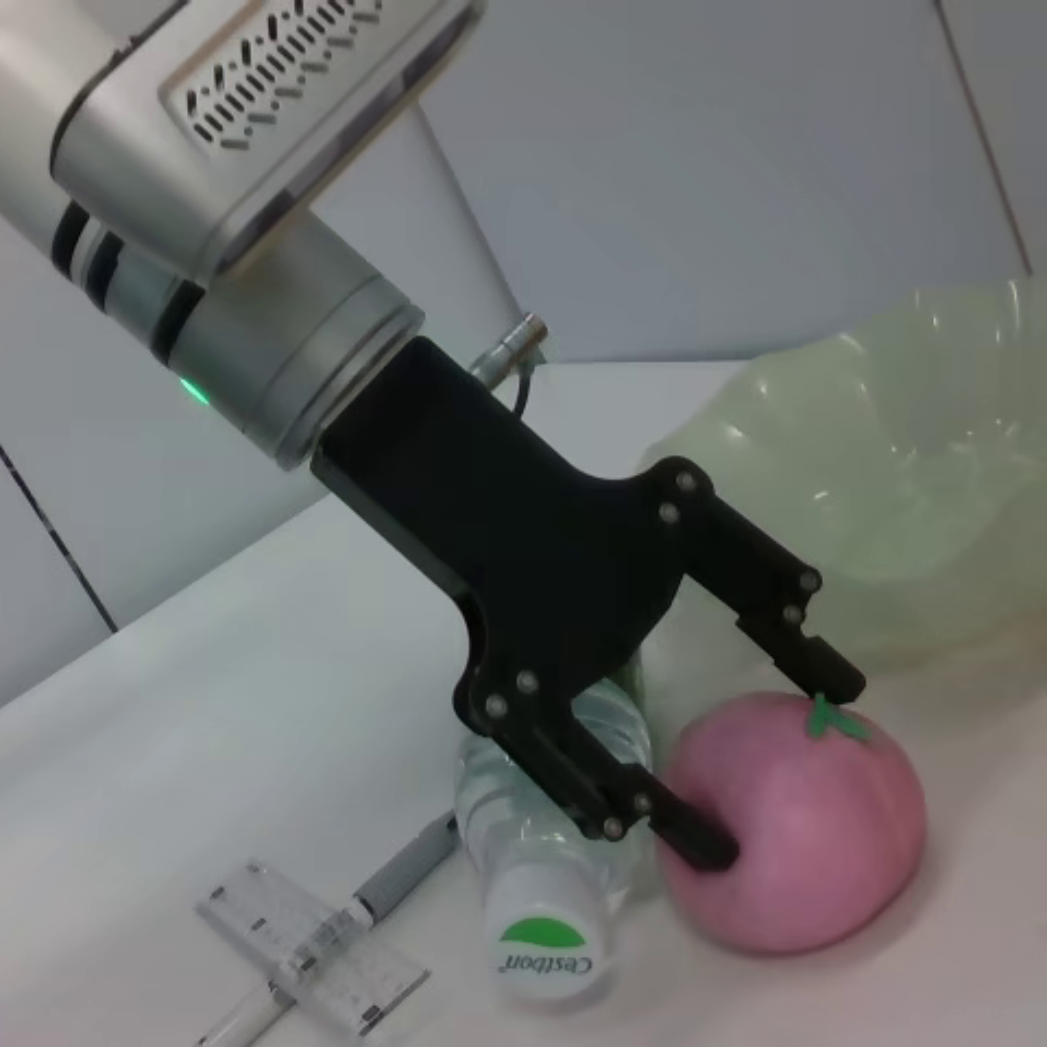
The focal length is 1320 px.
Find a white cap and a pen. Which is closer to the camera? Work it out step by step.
White cap: at (546, 915), depth ≈ 33.4 cm
Pen: at (408, 867), depth ≈ 44.1 cm
Comparison: 33.4 < 44.1
Closer to the camera: white cap
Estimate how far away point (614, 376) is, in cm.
83.5
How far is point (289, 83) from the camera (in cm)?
28.1
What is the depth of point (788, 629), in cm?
34.5
